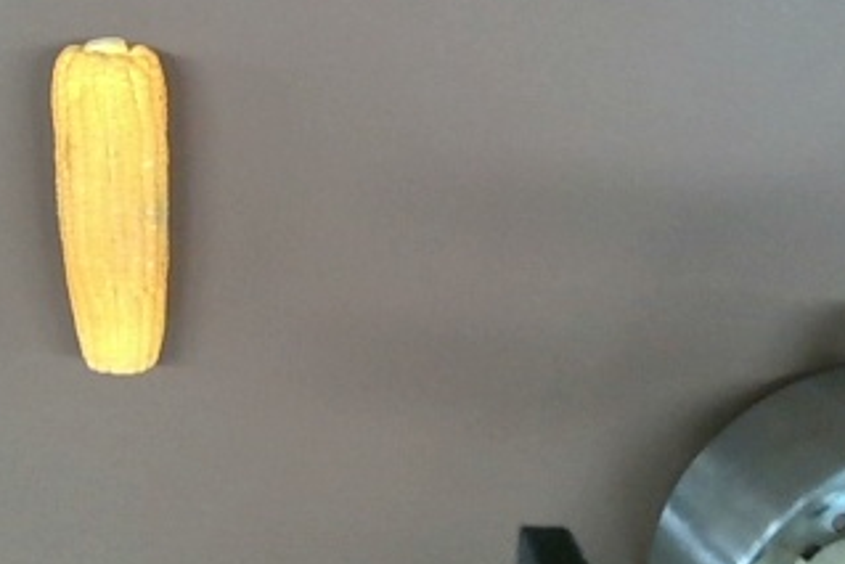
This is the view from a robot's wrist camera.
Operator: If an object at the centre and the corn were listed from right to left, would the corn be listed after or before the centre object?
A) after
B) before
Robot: A
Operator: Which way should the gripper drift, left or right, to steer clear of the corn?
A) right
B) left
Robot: A
